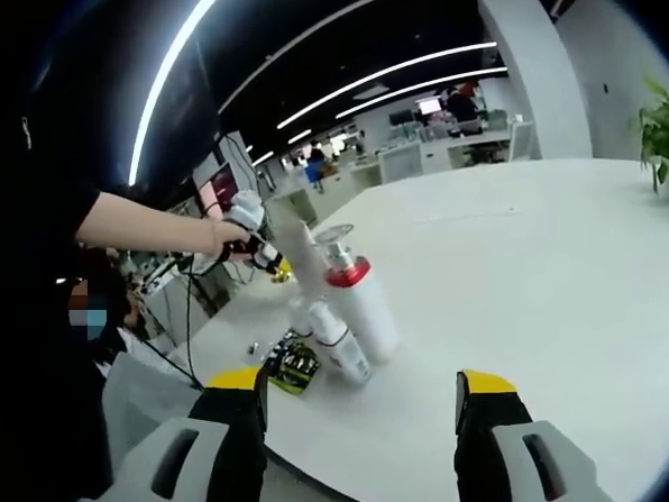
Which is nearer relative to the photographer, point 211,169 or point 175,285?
point 175,285

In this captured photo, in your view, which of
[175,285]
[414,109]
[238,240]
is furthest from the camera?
[414,109]

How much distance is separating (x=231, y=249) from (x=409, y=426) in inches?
15.99

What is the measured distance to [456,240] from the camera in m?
0.44

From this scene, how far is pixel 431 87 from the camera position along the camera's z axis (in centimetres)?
418.7

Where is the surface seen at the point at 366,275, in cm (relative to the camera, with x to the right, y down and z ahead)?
(3.1, 2.4, 22.5)

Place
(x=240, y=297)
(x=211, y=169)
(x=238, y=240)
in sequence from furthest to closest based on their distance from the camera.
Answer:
(x=211, y=169) > (x=240, y=297) > (x=238, y=240)

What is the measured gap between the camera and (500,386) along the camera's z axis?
0.07m

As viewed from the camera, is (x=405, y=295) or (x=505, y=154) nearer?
(x=405, y=295)

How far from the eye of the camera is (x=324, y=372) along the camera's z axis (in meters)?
0.28

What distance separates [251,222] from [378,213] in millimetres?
472

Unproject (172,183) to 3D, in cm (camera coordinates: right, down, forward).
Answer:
(-72.3, -30.3, 83.6)

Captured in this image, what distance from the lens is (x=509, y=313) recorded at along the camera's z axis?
0.23m

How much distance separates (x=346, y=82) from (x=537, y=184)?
16.832ft

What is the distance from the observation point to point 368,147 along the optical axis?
5.36 meters

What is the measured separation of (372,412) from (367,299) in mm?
125

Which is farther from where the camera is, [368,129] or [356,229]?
[368,129]

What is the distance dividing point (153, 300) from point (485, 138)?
11.544 feet

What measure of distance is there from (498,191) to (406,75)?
5.49m

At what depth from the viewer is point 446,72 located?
12.597ft

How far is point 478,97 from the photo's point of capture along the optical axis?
148.69 inches

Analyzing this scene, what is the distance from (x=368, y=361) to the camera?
26.3 centimetres

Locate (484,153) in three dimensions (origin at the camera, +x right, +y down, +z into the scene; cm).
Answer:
(187.7, -127.6, 237.6)
